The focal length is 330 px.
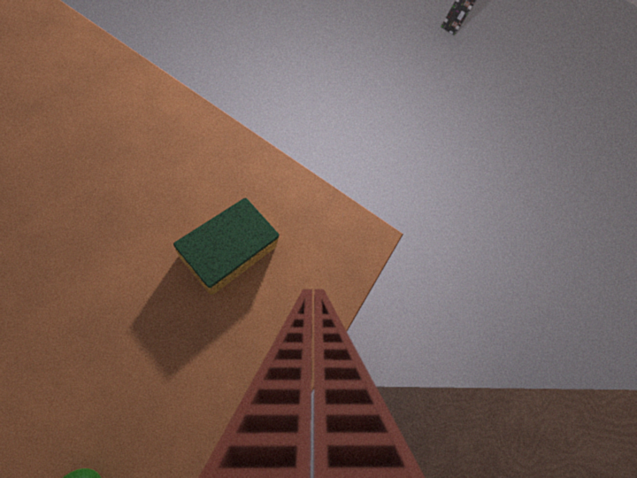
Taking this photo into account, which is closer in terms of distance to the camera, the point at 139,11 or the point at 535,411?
the point at 535,411

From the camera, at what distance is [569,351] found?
145.9 centimetres

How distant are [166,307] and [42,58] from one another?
1.178 feet

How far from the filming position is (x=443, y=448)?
671 millimetres

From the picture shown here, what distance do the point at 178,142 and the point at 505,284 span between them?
1.570 meters

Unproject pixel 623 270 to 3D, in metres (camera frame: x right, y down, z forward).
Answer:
(1.603, 0.165, 1.726)

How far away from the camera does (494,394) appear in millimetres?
638

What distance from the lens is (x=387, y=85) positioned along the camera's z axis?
6.242ft

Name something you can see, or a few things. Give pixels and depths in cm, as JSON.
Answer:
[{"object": "sponge", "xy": [226, 245], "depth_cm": 32.9}]

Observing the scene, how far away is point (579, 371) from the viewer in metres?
1.431

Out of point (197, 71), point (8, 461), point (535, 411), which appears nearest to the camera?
point (8, 461)

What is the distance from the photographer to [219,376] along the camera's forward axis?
1.021ft

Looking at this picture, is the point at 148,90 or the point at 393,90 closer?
the point at 148,90

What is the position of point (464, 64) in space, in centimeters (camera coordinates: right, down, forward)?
(96.0, -114.6, 215.2)

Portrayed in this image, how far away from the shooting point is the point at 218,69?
1672mm

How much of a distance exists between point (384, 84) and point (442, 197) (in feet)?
2.523

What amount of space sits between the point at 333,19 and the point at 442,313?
185.5 centimetres

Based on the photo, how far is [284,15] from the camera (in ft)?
6.404
